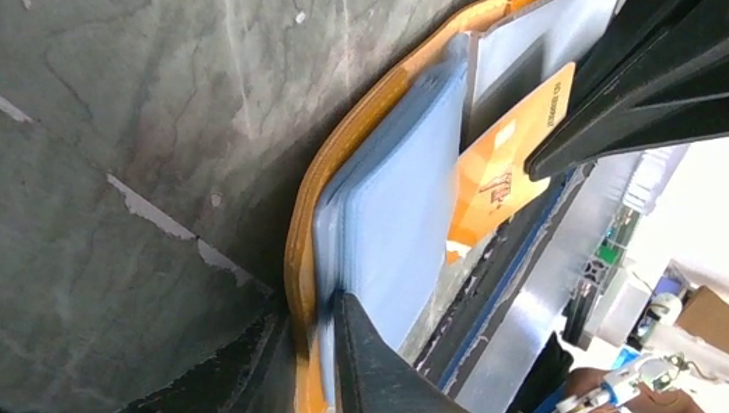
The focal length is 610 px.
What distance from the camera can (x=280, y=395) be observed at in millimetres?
111

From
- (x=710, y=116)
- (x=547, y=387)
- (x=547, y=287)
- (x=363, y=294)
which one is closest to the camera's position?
(x=363, y=294)

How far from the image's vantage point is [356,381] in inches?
3.43

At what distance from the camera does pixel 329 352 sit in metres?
0.153

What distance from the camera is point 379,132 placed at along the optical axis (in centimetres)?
13.8

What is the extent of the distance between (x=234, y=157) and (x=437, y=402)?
0.188ft

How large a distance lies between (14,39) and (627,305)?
109.1cm

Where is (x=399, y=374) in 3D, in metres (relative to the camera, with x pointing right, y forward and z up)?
(0.005, 0.090, -0.025)

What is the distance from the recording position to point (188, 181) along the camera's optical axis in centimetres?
10.4

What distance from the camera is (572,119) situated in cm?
20.7

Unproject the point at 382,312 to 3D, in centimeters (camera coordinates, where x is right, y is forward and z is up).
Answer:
(0.5, 17.0, -3.0)

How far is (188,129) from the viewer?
0.098 m

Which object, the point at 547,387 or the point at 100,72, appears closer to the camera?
the point at 100,72

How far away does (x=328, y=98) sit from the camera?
0.420 feet

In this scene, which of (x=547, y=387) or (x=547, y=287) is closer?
(x=547, y=287)

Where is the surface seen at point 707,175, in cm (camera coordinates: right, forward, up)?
(93.2, 167.9, 8.2)

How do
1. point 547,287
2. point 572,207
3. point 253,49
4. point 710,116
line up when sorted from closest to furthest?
1. point 253,49
2. point 710,116
3. point 572,207
4. point 547,287

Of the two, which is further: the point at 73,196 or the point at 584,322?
the point at 584,322

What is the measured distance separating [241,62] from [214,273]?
44 mm

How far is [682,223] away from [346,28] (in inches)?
85.27

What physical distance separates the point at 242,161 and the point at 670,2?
14.5 centimetres

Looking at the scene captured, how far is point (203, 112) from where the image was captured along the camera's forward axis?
0.327ft

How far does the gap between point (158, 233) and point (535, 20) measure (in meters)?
0.123
